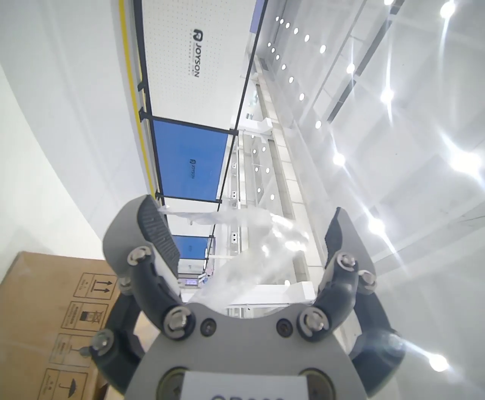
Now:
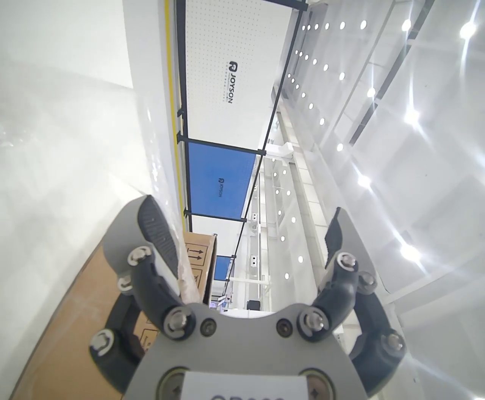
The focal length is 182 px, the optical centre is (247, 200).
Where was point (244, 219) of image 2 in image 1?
[219, 201]
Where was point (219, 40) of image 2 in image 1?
[181, 4]
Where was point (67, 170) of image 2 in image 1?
out of view
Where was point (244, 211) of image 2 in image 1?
[219, 193]
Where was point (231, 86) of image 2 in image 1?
[197, 58]
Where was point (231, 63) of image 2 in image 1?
[195, 32]
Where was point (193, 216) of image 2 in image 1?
[166, 199]
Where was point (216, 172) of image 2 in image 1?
[187, 153]
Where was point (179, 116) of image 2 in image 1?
[141, 90]
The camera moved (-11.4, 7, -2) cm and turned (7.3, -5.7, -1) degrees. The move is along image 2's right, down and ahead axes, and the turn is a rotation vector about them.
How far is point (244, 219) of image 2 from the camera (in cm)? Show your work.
In image 1: (219, 201)
Lens distortion: small
Without the rotation = (219, 201) rotated by (-7.3, 5.7, 1) degrees = (237, 224)
Parallax in x = 237 - 244 = -7 px, too small to triangulate
Estimated depth ≈ 348.9 cm
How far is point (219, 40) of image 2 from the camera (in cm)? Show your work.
In image 1: (181, 4)
Lens distortion: too large to triangulate
Estimated depth ≈ 165.2 cm
